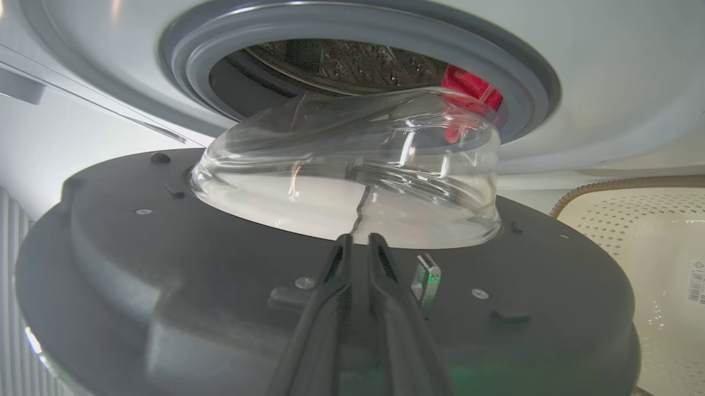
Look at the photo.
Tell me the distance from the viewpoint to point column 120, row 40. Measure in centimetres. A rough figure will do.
About 17 centimetres.

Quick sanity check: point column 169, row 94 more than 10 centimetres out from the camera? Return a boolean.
true

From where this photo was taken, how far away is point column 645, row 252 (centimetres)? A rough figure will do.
Roughly 34 centimetres.

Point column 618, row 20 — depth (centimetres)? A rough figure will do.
10 centimetres from the camera.

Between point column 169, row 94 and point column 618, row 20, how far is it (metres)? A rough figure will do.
Around 0.32 metres, point to point.

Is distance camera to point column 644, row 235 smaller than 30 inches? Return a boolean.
true

